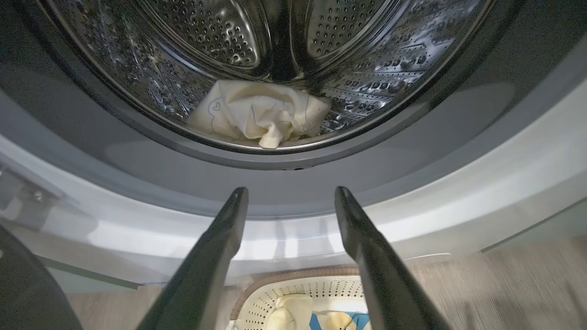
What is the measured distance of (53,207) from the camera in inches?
7.34

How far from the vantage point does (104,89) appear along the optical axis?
0.558 ft

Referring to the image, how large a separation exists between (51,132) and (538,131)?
11.75 inches

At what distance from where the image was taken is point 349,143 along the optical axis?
9.92 inches

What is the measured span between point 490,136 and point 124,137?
266 millimetres

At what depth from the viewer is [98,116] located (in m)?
0.159

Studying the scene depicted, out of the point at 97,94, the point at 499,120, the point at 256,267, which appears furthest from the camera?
the point at 256,267

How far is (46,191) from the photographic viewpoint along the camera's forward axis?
0.544 feet

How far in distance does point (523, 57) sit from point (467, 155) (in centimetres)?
6.6

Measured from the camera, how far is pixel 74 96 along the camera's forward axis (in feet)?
0.467

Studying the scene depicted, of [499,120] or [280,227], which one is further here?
[280,227]

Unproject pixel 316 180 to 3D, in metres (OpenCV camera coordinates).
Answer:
(0.024, 0.017, 0.239)

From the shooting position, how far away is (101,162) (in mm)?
153

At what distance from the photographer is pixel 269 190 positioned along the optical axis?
238 mm

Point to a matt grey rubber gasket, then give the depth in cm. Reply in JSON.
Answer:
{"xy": [68, 119], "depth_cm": 13.6}

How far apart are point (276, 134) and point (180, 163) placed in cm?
11.2

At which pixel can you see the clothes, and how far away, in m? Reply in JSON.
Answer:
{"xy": [259, 116], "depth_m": 0.260}

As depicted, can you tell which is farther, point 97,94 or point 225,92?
point 225,92

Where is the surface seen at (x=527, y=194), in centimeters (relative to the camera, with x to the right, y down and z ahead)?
(19.6, 2.5, 18.1)
